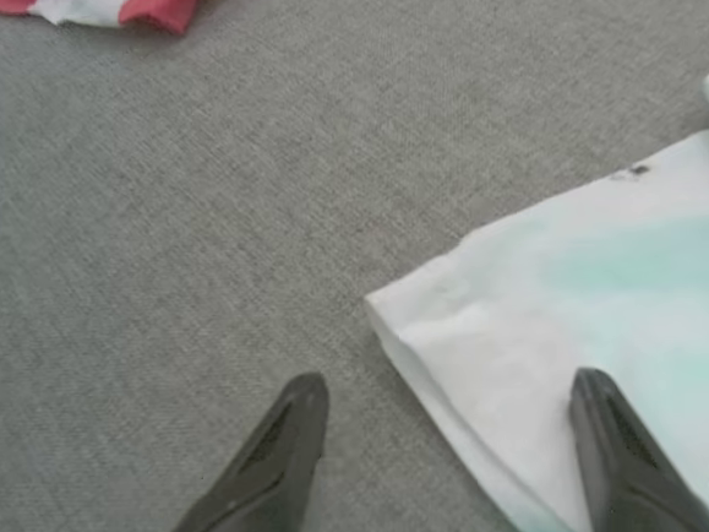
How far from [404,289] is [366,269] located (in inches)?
0.60

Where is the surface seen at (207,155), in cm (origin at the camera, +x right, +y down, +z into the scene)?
(-3.6, -2.7, 16.4)

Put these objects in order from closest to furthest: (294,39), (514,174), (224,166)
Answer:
(514,174)
(224,166)
(294,39)

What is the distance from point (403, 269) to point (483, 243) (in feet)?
0.059

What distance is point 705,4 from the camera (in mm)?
164

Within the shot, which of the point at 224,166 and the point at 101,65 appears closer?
the point at 224,166

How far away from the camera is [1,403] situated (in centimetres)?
13.5

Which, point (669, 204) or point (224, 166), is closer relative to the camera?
point (669, 204)

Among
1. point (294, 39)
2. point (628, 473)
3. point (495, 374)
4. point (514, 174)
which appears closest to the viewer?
point (628, 473)

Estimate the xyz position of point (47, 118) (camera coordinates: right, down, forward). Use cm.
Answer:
(-8.6, -4.1, 18.9)

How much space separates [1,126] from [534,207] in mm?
156

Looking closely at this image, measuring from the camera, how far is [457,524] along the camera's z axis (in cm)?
9.4

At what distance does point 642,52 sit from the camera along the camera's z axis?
15.5 centimetres

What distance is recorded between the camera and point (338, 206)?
0.468 feet

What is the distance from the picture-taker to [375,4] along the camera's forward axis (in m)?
0.190

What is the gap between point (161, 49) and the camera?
197mm

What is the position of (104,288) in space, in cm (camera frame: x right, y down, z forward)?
(-5.6, 0.6, 14.6)

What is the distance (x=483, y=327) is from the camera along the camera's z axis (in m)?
0.109

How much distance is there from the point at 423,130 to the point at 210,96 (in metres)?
0.063

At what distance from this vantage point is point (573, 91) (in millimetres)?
150

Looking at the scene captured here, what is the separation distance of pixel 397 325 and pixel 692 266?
5.7 centimetres

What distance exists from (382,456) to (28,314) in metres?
0.092

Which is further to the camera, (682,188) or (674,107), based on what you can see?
(674,107)
